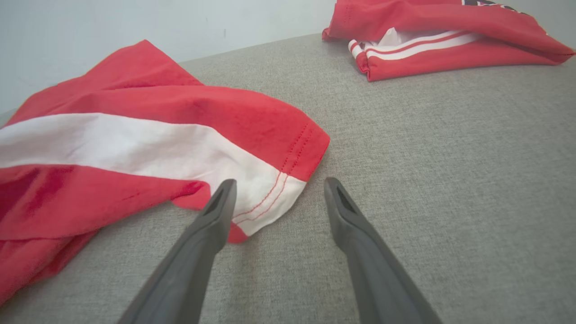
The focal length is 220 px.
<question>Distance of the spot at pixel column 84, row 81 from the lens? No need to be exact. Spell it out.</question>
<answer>Nineteen centimetres</answer>
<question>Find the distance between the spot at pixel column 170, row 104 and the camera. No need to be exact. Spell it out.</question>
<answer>Fourteen centimetres</answer>
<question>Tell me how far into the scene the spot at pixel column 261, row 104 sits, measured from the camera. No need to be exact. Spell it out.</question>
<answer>Fourteen centimetres</answer>
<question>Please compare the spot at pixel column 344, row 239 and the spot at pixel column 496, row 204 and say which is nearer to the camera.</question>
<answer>The spot at pixel column 344, row 239</answer>
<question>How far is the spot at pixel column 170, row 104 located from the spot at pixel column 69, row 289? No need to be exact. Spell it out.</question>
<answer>Twelve centimetres</answer>
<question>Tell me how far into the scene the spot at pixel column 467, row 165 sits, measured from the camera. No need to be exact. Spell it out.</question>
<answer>Thirteen centimetres</answer>
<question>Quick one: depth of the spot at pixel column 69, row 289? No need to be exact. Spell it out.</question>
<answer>Twelve centimetres</answer>
